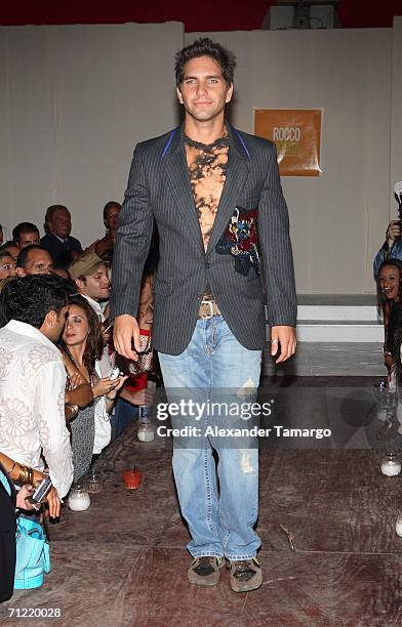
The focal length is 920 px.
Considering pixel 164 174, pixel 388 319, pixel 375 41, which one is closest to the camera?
pixel 164 174

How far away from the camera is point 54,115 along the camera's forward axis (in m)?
10.4

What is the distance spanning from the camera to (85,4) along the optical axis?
10.5 meters

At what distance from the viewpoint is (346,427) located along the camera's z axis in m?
5.43

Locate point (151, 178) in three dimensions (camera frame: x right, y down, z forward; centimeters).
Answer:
(-16, -43, 293)

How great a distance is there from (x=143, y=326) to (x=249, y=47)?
5.80 m

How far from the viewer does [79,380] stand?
4.39 m

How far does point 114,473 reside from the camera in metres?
4.46

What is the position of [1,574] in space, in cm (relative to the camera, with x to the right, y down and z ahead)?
(-59, 78, 273)

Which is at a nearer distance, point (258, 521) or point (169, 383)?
point (169, 383)

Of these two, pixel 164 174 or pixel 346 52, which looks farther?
pixel 346 52

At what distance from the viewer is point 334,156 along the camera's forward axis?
10359 millimetres

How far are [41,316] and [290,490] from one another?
1.52 metres

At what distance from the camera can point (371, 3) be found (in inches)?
413

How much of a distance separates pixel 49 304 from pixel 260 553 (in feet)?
3.93

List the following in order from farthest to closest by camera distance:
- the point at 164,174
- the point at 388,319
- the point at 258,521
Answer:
the point at 388,319 > the point at 258,521 > the point at 164,174

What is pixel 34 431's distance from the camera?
10.6 feet

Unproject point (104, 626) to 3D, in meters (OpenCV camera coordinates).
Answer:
(-0.29, 0.95, 2.78)

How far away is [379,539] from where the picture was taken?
3543 millimetres

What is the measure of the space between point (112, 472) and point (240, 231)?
1949 mm

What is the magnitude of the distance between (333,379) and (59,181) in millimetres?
4580

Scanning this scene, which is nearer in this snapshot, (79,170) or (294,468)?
(294,468)

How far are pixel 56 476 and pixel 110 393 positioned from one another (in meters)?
1.48
